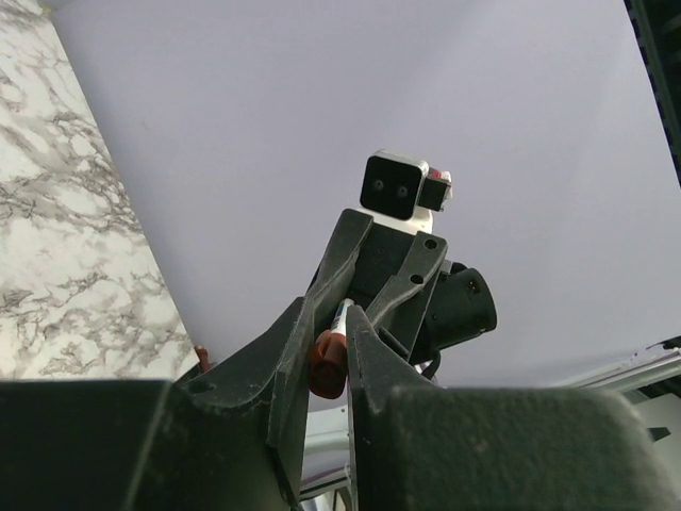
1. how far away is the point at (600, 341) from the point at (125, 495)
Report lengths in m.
About 0.93 metres
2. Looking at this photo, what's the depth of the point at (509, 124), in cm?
About 75 centimetres
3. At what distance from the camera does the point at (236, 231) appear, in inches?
About 32 inches
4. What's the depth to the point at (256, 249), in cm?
About 82 centimetres
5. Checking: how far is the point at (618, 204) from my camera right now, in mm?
About 758 millimetres
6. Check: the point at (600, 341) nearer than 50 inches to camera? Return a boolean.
True
